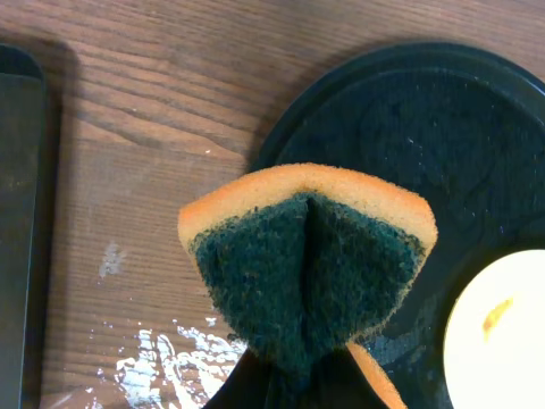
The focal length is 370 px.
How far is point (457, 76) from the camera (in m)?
0.33
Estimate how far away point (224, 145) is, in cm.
29.3
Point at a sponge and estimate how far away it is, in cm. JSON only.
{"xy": [309, 239], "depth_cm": 7.0}
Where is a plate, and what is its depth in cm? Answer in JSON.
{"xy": [429, 117], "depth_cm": 32.9}
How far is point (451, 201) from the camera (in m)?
0.33
